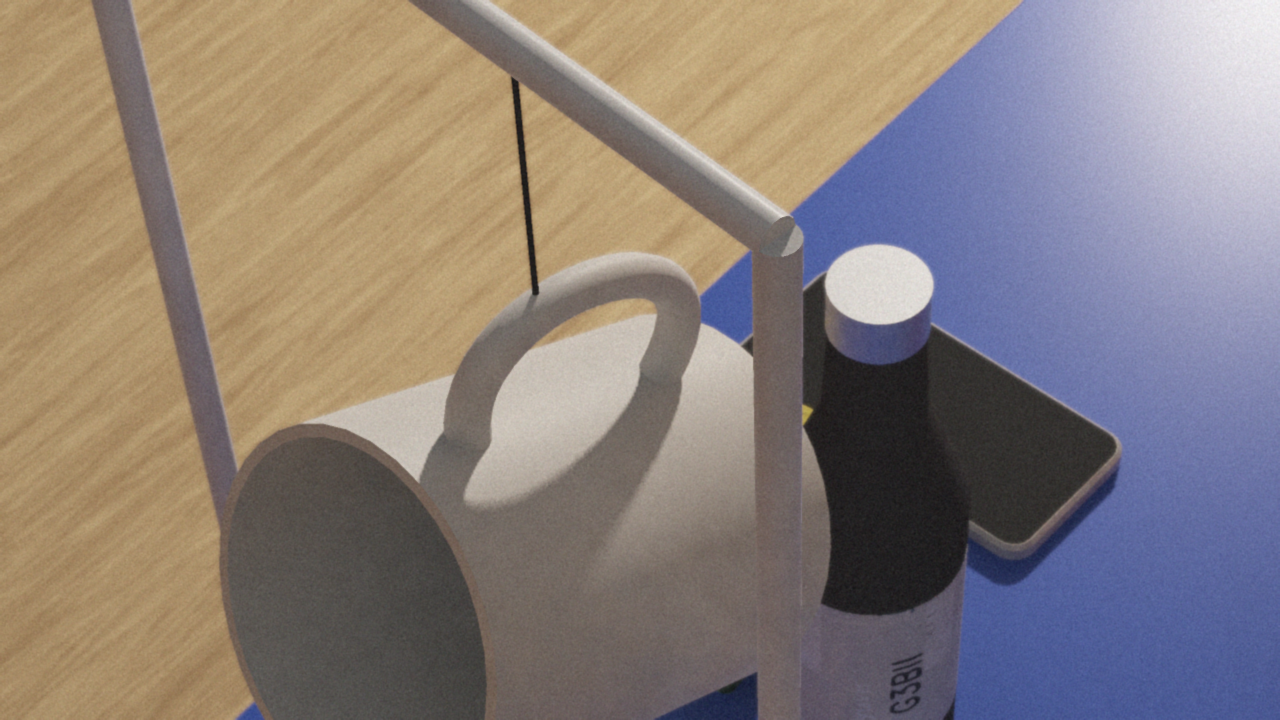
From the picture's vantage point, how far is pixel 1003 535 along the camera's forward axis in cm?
102.8

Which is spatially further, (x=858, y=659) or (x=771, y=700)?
(x=858, y=659)

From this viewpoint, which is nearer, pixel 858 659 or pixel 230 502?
pixel 230 502

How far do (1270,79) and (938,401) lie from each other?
0.753 ft

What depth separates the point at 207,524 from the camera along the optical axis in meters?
2.165

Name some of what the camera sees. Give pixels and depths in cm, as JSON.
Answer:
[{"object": "bottle", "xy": [885, 504], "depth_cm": 84.8}]

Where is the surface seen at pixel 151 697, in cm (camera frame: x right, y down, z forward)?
(-34.9, 24.1, 206.4)

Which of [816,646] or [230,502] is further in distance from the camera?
[816,646]

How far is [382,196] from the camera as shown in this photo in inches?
93.85

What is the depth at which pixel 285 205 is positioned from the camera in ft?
7.812

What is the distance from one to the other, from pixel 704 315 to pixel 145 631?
1083 millimetres

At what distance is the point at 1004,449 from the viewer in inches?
41.48

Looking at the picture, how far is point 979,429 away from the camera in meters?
1.060

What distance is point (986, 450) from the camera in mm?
1053

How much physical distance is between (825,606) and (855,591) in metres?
0.015

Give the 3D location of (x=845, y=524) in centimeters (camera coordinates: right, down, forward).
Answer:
(6.1, 4.9, 85.3)

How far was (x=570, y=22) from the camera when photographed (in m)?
2.514

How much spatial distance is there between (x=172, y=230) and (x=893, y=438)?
225 mm
